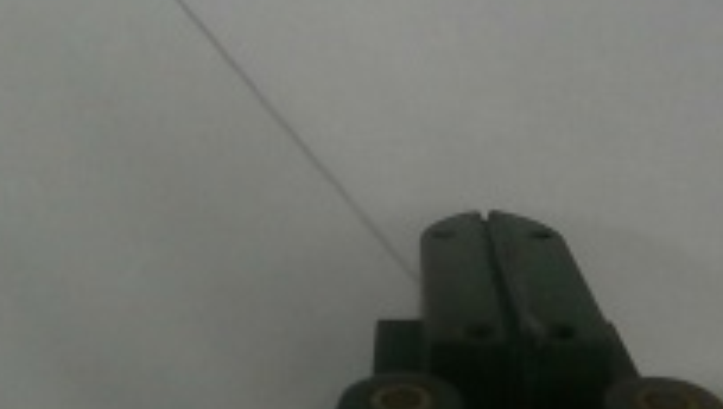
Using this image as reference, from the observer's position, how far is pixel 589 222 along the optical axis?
10.9 centimetres

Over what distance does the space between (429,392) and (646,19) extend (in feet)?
0.231

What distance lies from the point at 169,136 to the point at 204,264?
0.022 meters

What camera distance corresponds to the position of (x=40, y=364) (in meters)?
0.124

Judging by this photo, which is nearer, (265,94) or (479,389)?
(479,389)

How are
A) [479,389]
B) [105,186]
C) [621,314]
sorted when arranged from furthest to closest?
1. [105,186]
2. [621,314]
3. [479,389]

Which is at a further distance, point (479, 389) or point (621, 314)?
point (621, 314)

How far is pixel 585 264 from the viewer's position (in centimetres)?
10.7

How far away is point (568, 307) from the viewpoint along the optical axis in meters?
0.078

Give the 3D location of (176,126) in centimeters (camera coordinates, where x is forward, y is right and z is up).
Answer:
(12.6, -2.9, 1.2)

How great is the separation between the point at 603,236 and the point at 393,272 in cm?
3.1

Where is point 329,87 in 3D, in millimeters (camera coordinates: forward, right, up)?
(121, -5, 18)

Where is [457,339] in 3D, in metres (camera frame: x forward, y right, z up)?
(0.075, 0.009, -0.013)

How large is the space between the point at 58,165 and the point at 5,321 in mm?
26

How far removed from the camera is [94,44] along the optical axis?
0.433 feet

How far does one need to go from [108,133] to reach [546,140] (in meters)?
0.070

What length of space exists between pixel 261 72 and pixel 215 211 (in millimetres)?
23

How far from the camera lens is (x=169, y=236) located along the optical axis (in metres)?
0.123

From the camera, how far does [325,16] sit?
12.4 centimetres

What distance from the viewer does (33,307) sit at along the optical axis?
0.413ft

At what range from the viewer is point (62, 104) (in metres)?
0.131

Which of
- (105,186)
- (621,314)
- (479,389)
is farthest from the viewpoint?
(105,186)
